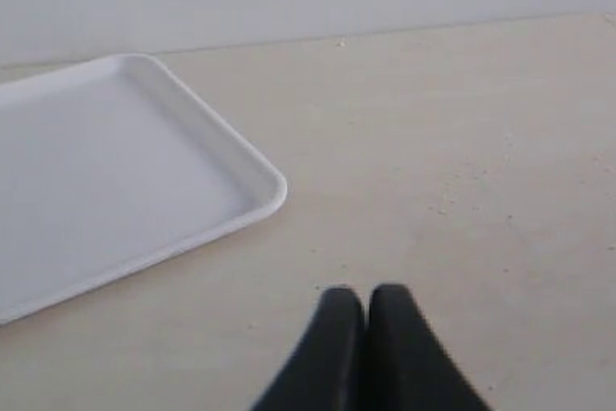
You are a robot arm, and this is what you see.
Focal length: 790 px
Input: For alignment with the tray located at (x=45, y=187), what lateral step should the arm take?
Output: left 198mm
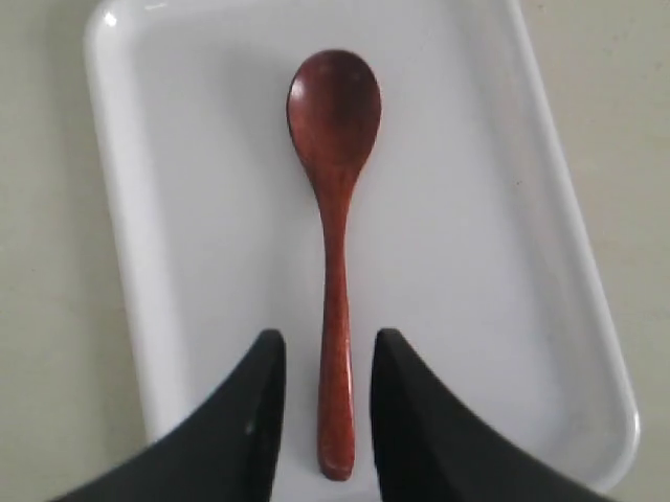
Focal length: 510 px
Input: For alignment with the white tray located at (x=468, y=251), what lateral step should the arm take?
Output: right 62mm
